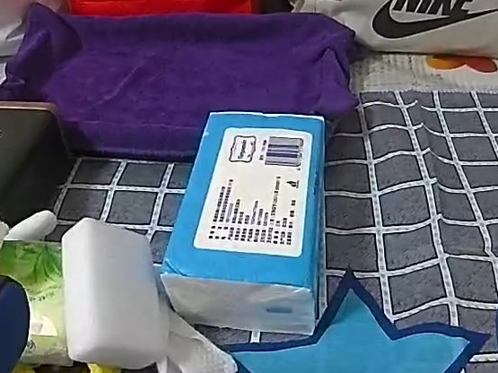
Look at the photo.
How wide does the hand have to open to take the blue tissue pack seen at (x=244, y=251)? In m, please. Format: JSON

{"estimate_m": 0.091}

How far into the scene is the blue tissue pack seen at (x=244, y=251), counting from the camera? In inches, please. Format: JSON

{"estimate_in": 12.5}

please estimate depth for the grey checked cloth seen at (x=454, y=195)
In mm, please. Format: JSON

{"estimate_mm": 418}

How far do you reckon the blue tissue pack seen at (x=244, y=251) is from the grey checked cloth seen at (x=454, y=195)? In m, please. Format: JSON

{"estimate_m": 0.191}

